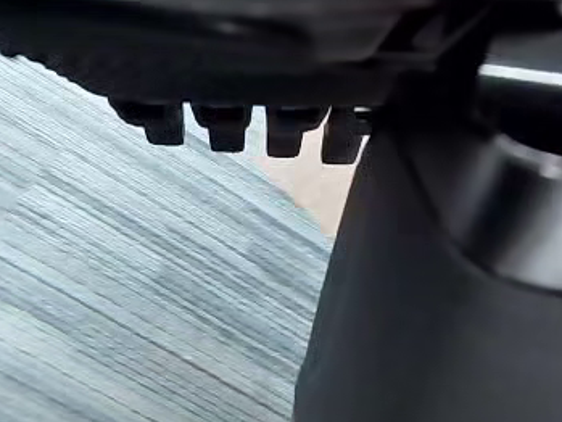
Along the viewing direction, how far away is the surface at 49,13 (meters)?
0.05 meters.
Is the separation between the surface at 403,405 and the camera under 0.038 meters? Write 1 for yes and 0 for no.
0
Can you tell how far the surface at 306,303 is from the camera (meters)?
0.54 meters.
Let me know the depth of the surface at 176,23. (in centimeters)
5 centimeters.
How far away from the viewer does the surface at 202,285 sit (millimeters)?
505 millimeters.
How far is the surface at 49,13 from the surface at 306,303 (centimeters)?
51 centimeters.
